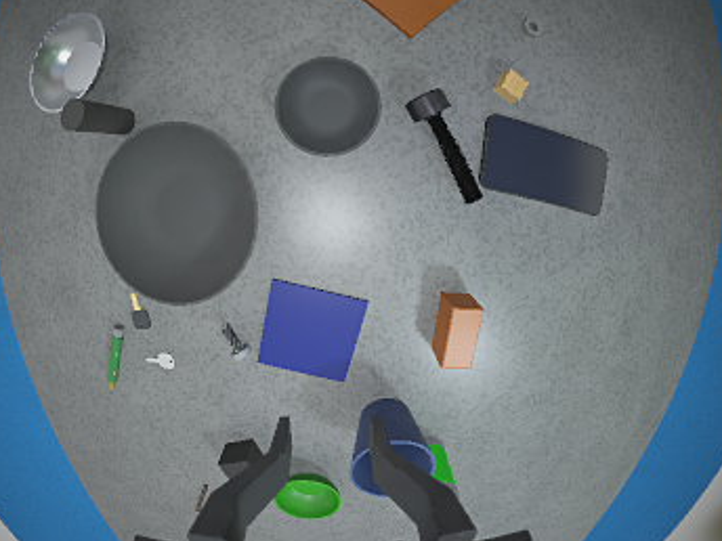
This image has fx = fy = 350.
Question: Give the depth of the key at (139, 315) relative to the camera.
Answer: 13.7 in

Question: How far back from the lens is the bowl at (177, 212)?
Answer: 12.6 in

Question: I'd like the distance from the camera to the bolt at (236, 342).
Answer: 13.7 in

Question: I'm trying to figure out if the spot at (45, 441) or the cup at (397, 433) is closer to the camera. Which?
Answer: the cup at (397, 433)

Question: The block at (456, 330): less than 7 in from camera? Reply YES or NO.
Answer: NO

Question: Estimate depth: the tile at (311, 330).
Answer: 14.2 in

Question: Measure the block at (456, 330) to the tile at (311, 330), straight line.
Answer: 5.8 in

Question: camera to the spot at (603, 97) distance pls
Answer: 12.1 in

